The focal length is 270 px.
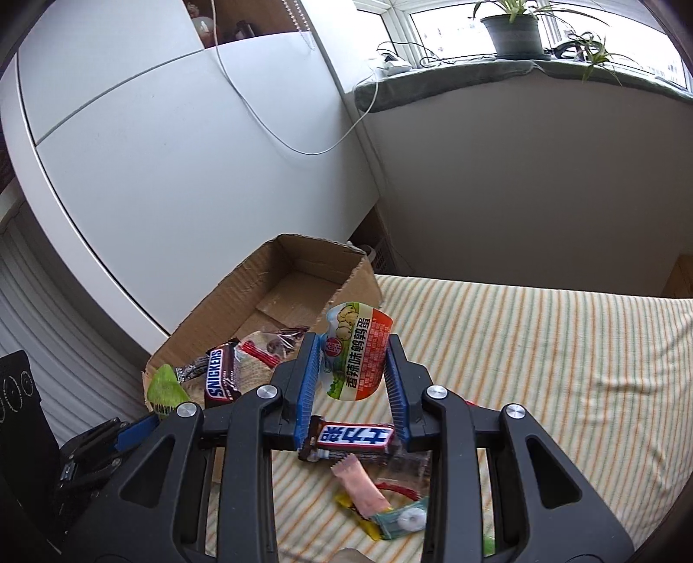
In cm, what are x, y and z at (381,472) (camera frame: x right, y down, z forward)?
(2.3, 13.5, 14.4)

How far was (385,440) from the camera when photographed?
6.18 inches

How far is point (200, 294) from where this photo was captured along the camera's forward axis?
360 millimetres

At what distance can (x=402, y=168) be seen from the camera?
643 millimetres

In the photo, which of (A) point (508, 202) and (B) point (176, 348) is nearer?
(B) point (176, 348)

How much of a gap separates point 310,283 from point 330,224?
0.282 m

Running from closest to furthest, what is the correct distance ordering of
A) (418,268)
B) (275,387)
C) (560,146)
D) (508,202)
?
(275,387), (560,146), (508,202), (418,268)

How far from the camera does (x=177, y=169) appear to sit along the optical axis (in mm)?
303

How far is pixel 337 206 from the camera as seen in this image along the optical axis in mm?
604

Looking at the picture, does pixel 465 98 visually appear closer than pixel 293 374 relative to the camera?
No

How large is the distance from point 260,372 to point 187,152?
0.326m

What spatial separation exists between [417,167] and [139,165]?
23.31 inches

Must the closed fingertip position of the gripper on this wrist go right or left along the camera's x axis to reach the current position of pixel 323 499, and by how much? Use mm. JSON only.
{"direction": "left", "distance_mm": 19}

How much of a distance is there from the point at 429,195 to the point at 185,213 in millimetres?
567

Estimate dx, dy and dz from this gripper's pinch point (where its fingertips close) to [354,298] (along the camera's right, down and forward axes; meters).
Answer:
(0.005, -0.015, 0.104)

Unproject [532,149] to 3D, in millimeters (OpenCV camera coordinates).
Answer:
(391, -264, 422)

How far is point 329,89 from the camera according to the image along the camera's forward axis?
530 mm

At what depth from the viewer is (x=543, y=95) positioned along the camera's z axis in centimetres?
32.6

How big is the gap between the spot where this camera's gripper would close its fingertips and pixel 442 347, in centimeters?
11.7

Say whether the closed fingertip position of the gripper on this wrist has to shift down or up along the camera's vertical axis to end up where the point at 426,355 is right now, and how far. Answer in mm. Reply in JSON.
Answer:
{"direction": "down", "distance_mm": 32}

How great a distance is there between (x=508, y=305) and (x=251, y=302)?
0.301m

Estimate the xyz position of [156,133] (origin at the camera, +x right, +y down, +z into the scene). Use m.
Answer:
(-0.267, -0.196, 0.262)

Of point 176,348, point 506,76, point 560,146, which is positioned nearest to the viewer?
point 176,348

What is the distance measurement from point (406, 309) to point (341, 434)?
0.134 meters

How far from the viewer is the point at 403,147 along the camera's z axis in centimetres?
59.7

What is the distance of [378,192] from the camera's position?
0.739 meters
